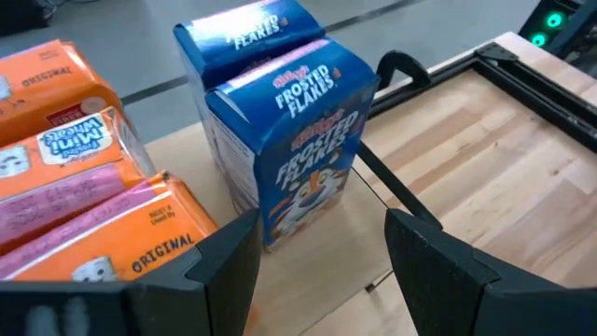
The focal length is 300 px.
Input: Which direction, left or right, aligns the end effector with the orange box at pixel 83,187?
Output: Left.
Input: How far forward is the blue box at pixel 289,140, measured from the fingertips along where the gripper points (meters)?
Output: 0.026 meters.
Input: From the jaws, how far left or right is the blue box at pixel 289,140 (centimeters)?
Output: 1.5 centimeters left.
